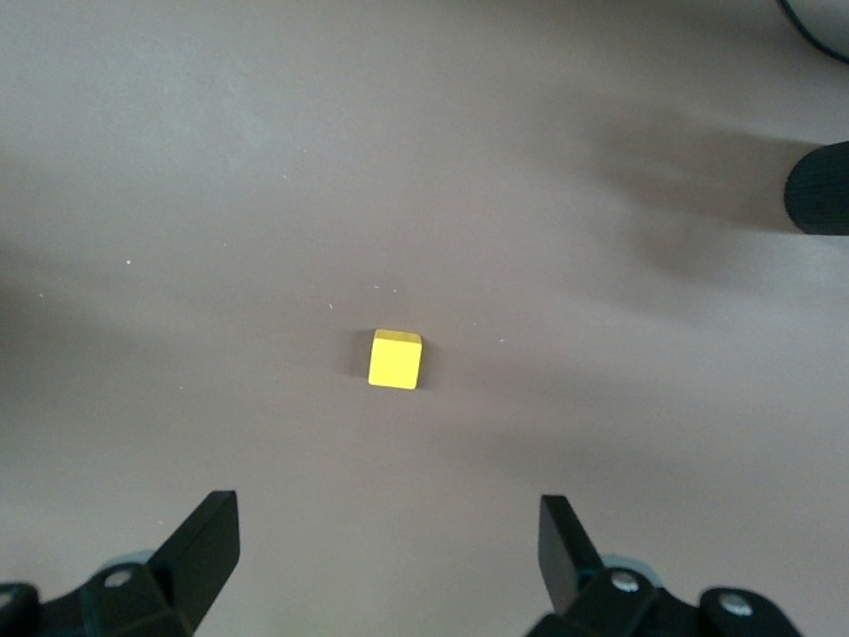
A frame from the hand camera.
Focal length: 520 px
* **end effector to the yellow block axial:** 0.367 m.
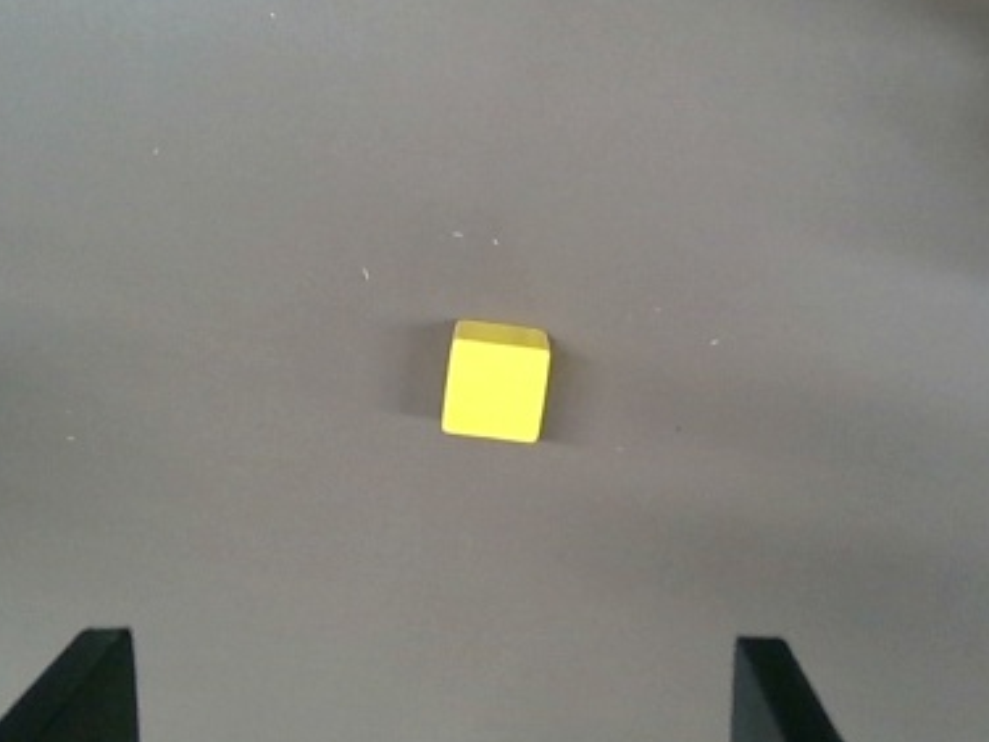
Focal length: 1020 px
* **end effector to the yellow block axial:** 0.352 m.
